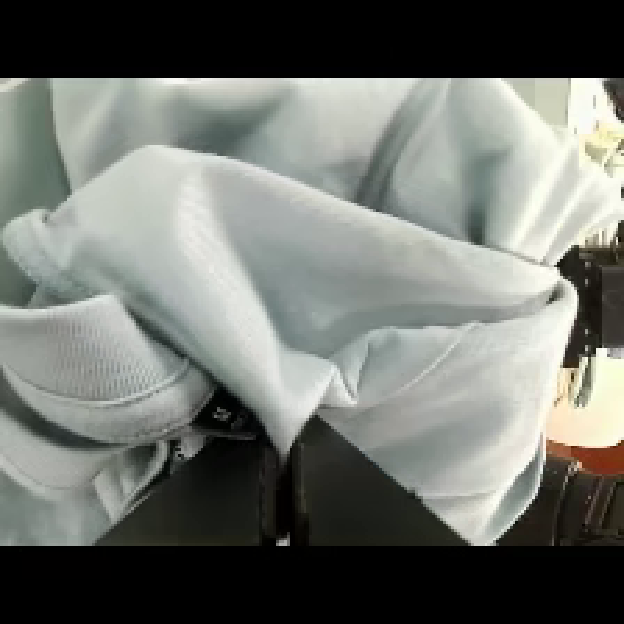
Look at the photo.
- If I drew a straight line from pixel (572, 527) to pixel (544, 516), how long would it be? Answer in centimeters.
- Approximately 2.1cm
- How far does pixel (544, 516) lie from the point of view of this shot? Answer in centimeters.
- Approximately 52.2cm
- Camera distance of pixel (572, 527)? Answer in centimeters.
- Approximately 51.6cm
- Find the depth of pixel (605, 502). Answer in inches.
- Approximately 20.2in
